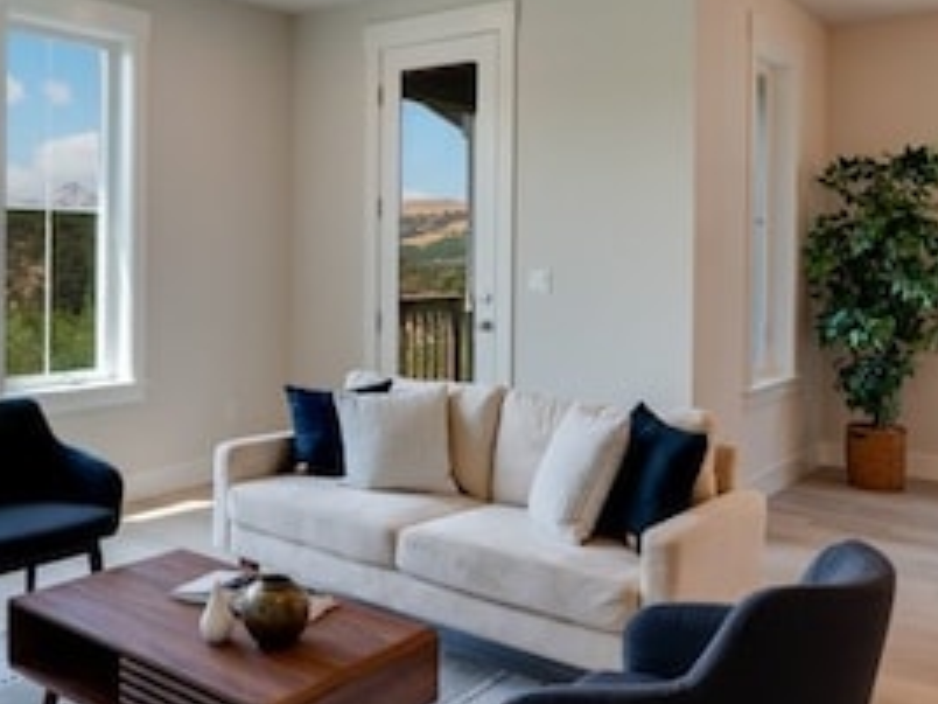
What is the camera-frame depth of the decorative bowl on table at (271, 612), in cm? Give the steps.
Opposite edges: (231, 612), (311, 612)
Real size across the view: about 19.4 cm
Size in the image = 311 - 231 = 80 px
Focal length: about 1000 px
Distance from the camera = focal length * real size / size in the image = 1000 * 19.4 / 80 = 242.5 cm
